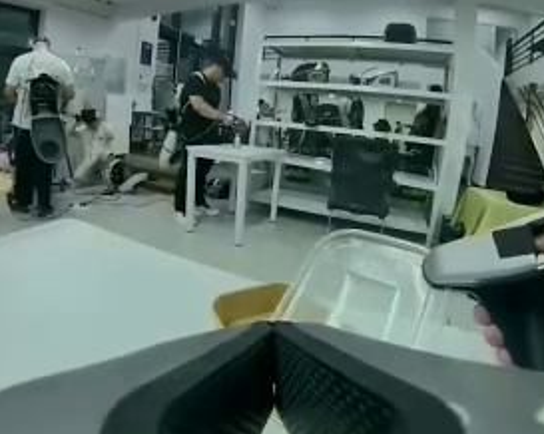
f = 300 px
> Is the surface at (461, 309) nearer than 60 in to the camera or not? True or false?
false
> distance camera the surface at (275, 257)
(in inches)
93.1 in
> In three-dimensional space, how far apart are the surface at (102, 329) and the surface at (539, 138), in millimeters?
7421 mm
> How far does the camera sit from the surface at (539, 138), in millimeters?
4814 mm
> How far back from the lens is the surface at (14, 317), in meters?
0.314 m
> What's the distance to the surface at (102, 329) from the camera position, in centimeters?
33.7 cm
